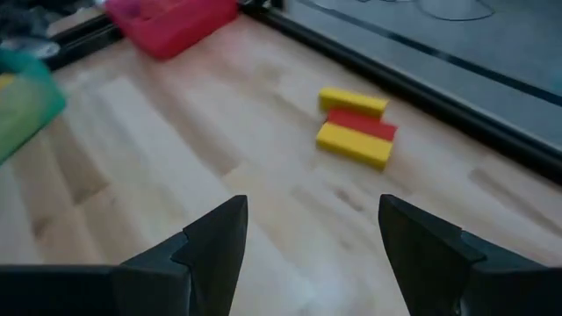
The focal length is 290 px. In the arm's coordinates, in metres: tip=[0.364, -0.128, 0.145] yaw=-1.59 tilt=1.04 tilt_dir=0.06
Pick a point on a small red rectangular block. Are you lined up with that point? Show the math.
Small red rectangular block: at (344, 118)
Going straight down, the gripper lands at: (322, 299)
Offset right in the picture ≈ 0.041 m
Offset up in the picture ≈ 0.181 m
Picture right, in the arm's axes = (cos(yaw), sin(yaw)) = (cos(-1.59), sin(-1.59)) = (-0.019, -1.000)
Picture up, in the arm's axes = (-sin(yaw), cos(yaw)) = (1.000, -0.019)
Move = offset right · picture right + offset up · picture up = 0.041 · (-0.019, -1.000) + 0.181 · (1.000, -0.019) = (0.180, -0.044) m
Target = tip + move = (0.364, -0.128) + (0.180, -0.044) = (0.544, -0.172) m
Distance to move = √(0.180² + (-0.044)²) = 0.185 m
Lined up (within 0.02 m)? 0.185 ≥ 0.02, so no
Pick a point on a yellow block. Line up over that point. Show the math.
Yellow block: at (340, 140)
Going straight down, the gripper lands at: (322, 299)
Offset right in the picture ≈ 0.031 m
Offset up in the picture ≈ 0.149 m
Picture right, in the arm's axes = (cos(yaw), sin(yaw)) = (cos(-1.59), sin(-1.59)) = (-0.019, -1.000)
Picture up, in the arm's axes = (-sin(yaw), cos(yaw)) = (1.000, -0.019)
Move = offset right · picture right + offset up · picture up = 0.031 · (-0.019, -1.000) + 0.149 · (1.000, -0.019) = (0.148, -0.034) m
Target = tip + move = (0.364, -0.128) + (0.148, -0.034) = (0.512, -0.162) m
Distance to move = √(0.148² + (-0.034)²) = 0.152 m
Already lined up (within 0.02 m)? 0.152 ≥ 0.02, so no
